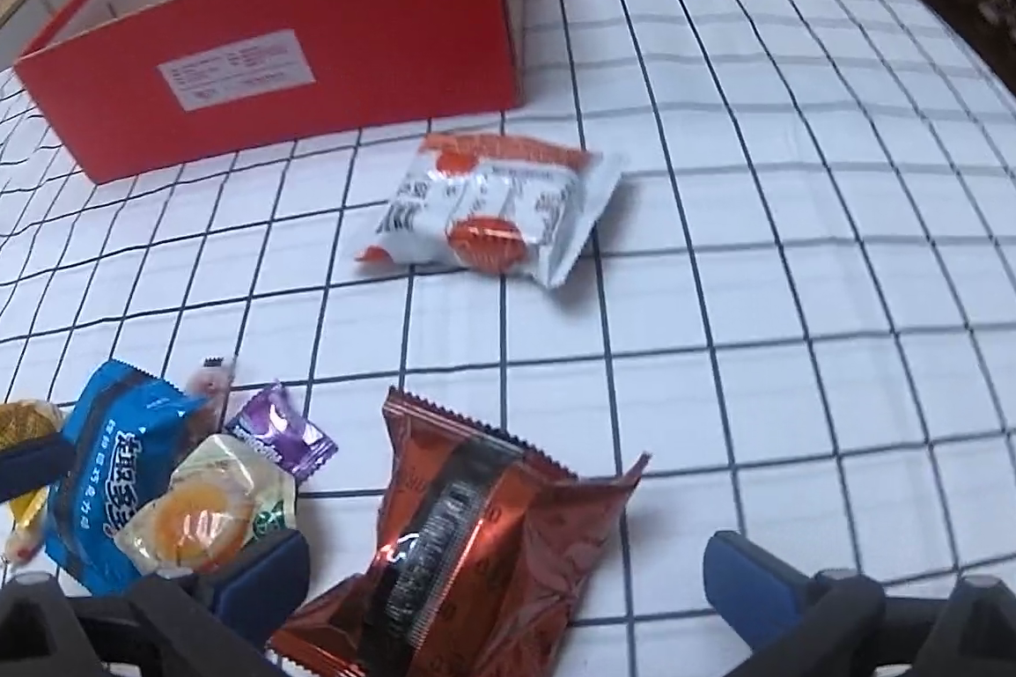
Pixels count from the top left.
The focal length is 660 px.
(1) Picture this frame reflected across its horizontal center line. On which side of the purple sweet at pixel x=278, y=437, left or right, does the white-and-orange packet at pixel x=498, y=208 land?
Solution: right
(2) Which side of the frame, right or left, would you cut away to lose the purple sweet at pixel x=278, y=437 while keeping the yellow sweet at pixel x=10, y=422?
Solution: right
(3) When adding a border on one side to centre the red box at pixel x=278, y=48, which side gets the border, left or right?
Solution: left
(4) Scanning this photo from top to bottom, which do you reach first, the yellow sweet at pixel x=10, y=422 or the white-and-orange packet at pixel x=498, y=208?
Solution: the white-and-orange packet
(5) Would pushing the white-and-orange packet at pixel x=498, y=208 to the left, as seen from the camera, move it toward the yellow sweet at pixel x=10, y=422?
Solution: yes
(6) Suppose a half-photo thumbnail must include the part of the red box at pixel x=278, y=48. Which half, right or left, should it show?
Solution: left
